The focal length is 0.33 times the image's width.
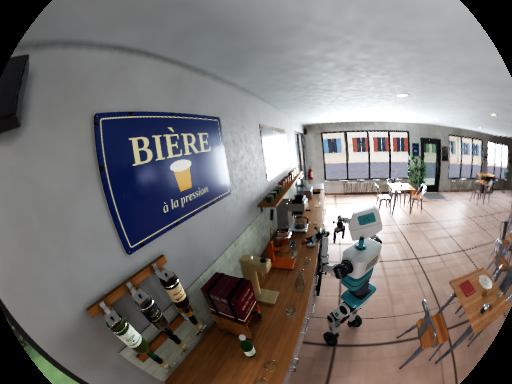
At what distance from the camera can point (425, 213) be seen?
10.221ft

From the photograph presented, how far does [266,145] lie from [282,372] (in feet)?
7.168

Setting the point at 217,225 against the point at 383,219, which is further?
the point at 383,219

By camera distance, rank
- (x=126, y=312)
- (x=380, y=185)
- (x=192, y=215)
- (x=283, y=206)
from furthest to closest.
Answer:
(x=380, y=185)
(x=283, y=206)
(x=192, y=215)
(x=126, y=312)

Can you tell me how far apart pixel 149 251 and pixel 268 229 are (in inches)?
61.67

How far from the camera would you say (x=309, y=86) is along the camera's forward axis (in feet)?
5.004

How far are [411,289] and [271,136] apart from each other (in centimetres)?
315.1

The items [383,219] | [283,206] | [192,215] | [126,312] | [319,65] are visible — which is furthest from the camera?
[383,219]

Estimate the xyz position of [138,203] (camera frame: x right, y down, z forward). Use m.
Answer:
(-0.512, 0.050, 0.613)

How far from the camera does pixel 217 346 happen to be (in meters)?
0.775

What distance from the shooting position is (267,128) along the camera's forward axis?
6.863ft

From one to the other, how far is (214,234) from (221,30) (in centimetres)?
121.9

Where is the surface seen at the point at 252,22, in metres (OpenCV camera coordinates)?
(-0.016, -0.787, 0.502)

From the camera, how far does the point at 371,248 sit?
1.015 meters

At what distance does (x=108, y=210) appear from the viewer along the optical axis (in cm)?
48.1

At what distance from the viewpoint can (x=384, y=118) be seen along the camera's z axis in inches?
143.78

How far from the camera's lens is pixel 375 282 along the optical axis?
6.186ft

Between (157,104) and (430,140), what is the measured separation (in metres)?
8.002

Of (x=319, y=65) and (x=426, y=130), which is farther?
(x=426, y=130)

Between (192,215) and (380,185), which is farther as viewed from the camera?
(380,185)

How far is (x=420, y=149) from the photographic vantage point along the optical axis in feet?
13.308

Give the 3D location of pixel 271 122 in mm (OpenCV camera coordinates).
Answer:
(224, -1005, 2296)

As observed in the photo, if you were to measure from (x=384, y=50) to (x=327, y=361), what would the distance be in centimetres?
275.7
